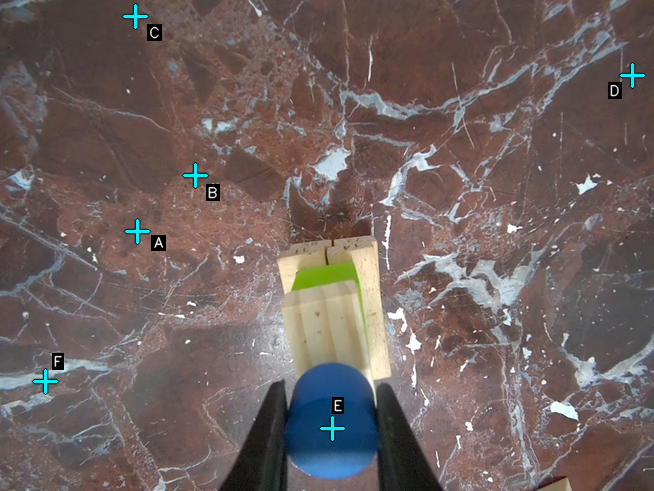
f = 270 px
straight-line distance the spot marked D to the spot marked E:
23.3 cm
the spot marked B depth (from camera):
16.1 cm
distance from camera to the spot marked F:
19.3 cm
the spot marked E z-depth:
8.2 cm
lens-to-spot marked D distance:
14.8 cm
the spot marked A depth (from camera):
16.9 cm
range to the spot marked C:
14.3 cm
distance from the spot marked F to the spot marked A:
12.1 cm
